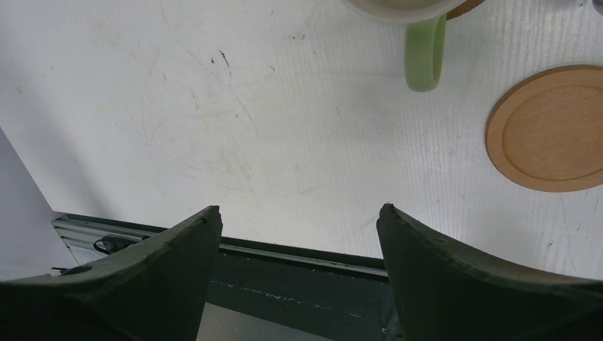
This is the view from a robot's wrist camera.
To centre the green-lined mug in a zoomed-in view, which direction should the image itself be dragged, left or right? Answer: Left
From the camera's view, to which side is the green-lined mug displaced from the gripper, right or left? Answer: Right
Would panning the wrist camera slightly right bring the round brown coaster at <545, 123> nearer the image centre? Answer: Yes
Of the two sideways gaps around the round brown coaster at <545, 123>, is the gap to the left border the smaller one? Answer: No
